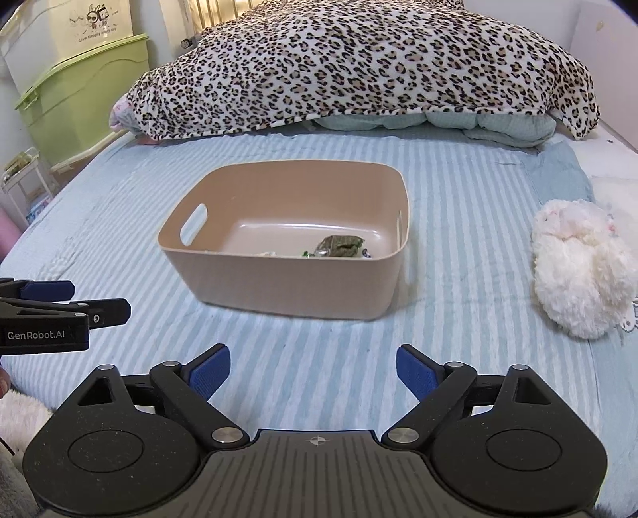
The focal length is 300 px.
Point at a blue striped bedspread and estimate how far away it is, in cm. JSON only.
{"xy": [471, 191], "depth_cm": 50.1}
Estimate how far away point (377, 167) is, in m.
0.39
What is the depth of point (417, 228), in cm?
45.1
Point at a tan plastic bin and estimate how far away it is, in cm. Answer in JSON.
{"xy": [286, 287], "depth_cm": 31.6}
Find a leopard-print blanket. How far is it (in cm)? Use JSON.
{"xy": [359, 64], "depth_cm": 55.9}
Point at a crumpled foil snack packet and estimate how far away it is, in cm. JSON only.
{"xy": [341, 245], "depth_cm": 38.6}
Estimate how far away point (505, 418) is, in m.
0.06
